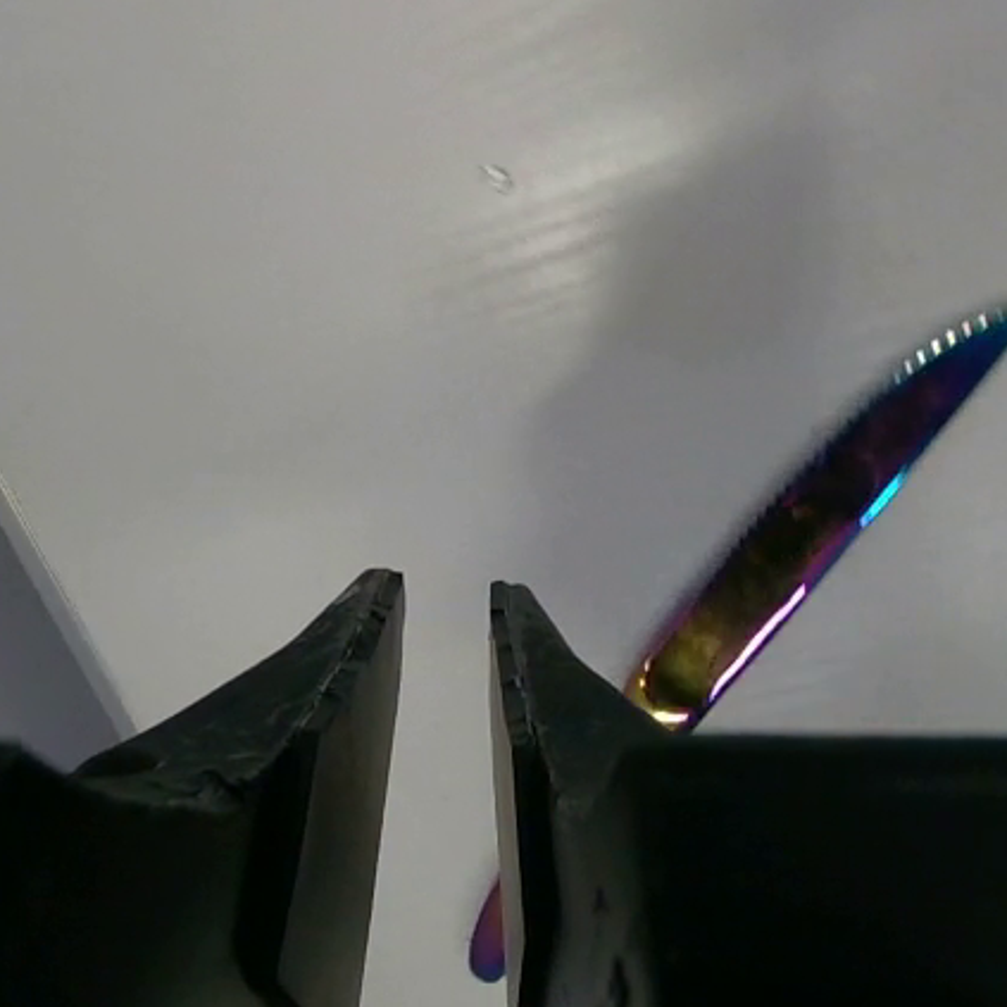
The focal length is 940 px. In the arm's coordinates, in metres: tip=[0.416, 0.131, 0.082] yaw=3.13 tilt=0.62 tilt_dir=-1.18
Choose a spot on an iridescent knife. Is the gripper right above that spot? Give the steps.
Iridescent knife: pixel (729, 617)
Going straight down, the gripper lands at: (536, 481)
Offset right in the picture ~ 0.044 m
Offset up in the picture ~ -0.028 m
Picture right, in the arm's axes = (cos(yaw), sin(yaw)) = (cos(3.13), sin(3.13)) = (-1.000, 0.012)
Picture up, in the arm's axes = (-sin(yaw), cos(yaw)) = (-0.012, -1.000)
Move = offset right * picture right + offset up * picture up = 0.044 * (-1.000, 0.012) + (-0.028) * (-0.012, -1.000) = (-0.044, 0.029) m
Goal = tip + move = (0.416, 0.131) + (-0.044, 0.029) = (0.372, 0.160) m
Length of the move = sqrt((-0.044)**2 + 0.029**2) = 0.053 m
Lined up (within 0.02 m)? 0.053 >= 0.02, so no
